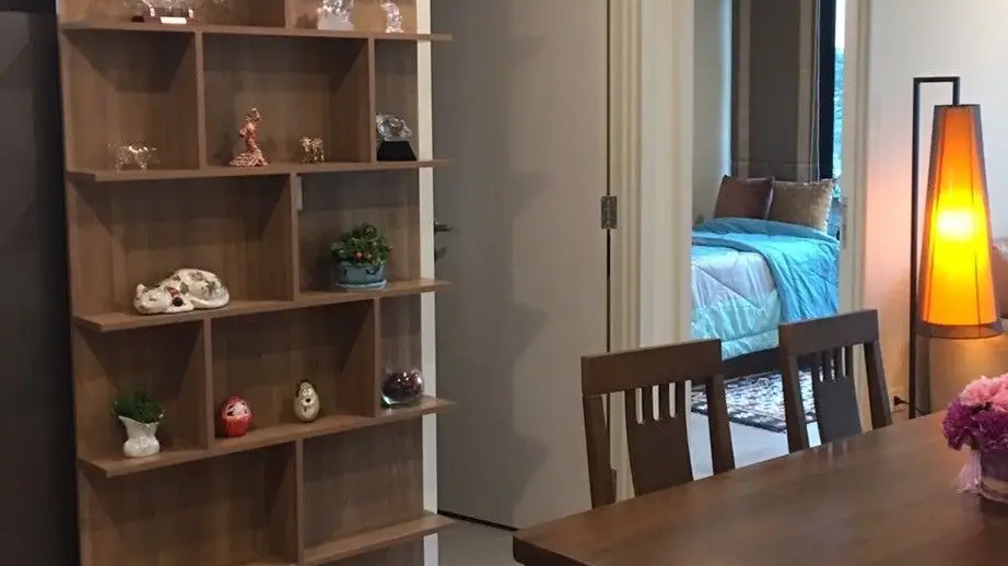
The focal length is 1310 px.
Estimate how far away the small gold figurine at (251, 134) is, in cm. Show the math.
Endpoints: (253, 107), (252, 168)
True size ≈ 13.8 cm
Size in pixels = √((253 − 252)² + (168 − 107)²) = 61 px
Distance from the camera = focal length × true size ÷ size in pixels = 1310 × 13.8 ÷ 61 = 296.4 cm
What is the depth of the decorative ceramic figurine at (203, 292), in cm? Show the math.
Endpoints: (170, 286), (227, 286)
True size ≈ 12.4 cm
Size in pixels = 227 − 170 = 57 px
Distance from the camera = focal length × true size ÷ size in pixels = 1310 × 12.4 ÷ 57 = 285.0 cm
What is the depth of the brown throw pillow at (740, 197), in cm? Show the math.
Endpoints: (716, 198), (772, 197)
True size ≈ 31.7 cm
Size in pixels = √((772 − 716)² + (198 − 197)²) = 56 px
Distance from the camera = focal length × true size ÷ size in pixels = 1310 × 31.7 ÷ 56 = 741.6 cm
